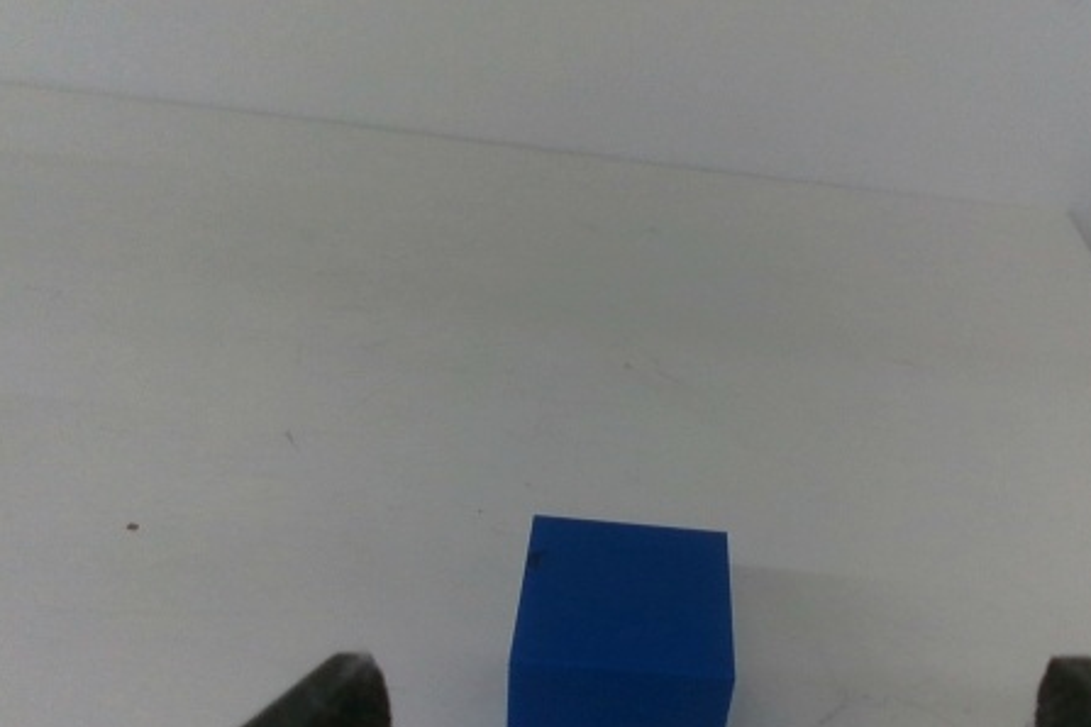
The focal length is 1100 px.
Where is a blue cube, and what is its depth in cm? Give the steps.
Position in the image: (623, 637)
Edge pixels: (510, 659), (734, 675)
Size in pixels = sqrt((734 - 510)^2 + (675 - 659)^2) = 225 px
Physical size ≈ 4.8 cm
Depth = focal length * physical size / size in pixels = 1100 * 4.8 / 225 = 23.5 cm
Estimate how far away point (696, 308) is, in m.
0.490
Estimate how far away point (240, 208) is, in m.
0.523
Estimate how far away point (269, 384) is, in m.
0.405
